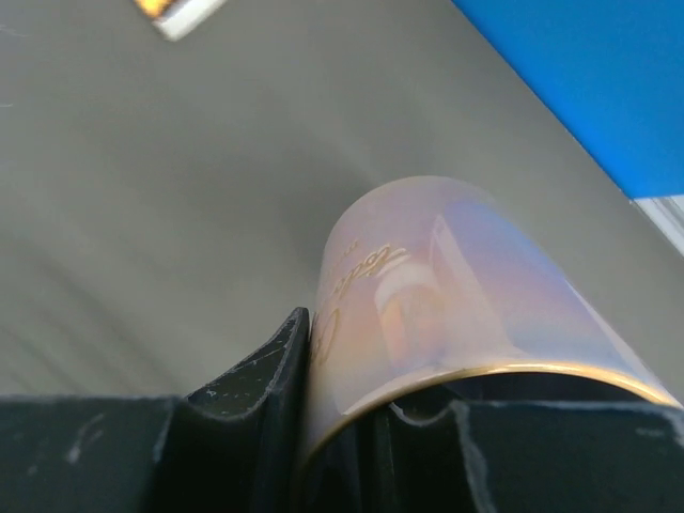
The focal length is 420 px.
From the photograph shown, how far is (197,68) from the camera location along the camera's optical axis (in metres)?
0.254

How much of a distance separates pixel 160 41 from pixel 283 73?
0.248 feet

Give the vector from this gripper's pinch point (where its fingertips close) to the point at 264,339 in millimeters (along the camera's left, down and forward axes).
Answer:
(49, 34, 136)

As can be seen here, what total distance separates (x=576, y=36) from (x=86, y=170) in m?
0.295

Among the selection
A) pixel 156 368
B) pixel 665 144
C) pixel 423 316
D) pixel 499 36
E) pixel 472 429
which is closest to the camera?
pixel 472 429

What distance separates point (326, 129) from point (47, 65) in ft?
0.561

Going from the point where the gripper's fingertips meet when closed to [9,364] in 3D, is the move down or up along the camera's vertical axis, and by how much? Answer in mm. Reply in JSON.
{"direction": "down", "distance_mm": 50}

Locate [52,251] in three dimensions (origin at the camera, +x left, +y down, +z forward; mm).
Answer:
(185, -5, 266)

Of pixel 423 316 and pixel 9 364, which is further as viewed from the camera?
pixel 9 364

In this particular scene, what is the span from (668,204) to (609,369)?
0.293 meters

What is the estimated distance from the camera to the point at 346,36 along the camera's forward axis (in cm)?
25.6

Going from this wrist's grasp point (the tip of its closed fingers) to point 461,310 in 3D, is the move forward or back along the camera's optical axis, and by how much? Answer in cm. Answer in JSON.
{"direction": "back", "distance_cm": 6.9}

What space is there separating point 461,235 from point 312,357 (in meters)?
0.048

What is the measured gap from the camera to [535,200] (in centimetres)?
28.1

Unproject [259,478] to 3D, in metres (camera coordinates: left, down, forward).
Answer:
(0.011, 0.030, 0.058)

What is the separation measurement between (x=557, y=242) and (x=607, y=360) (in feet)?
0.790

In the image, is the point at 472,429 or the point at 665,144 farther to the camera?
the point at 665,144

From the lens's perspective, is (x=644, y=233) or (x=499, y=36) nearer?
(x=499, y=36)

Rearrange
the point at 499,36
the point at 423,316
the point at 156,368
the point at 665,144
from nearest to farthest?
the point at 423,316 < the point at 665,144 < the point at 499,36 < the point at 156,368

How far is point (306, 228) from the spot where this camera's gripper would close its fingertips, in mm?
133

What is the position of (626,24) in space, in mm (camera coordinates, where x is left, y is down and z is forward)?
(-134, -111, 195)

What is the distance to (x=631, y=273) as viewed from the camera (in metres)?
0.295

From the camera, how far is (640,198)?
0.284 m

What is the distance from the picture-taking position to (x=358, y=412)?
0.073 metres

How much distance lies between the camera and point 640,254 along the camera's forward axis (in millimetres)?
293

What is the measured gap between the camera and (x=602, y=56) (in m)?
0.219

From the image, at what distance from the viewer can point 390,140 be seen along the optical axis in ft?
0.881
